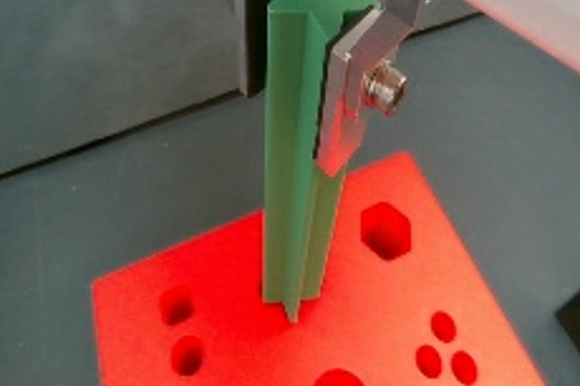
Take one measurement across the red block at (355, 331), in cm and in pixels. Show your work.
Actual span ≈ 24.5 cm
Edge pixels: (97, 331), (513, 331)
Span in pixels = 513 − 97 = 416 px
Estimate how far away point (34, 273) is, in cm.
29.6
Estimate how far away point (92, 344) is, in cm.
27.3
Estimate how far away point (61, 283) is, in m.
0.293
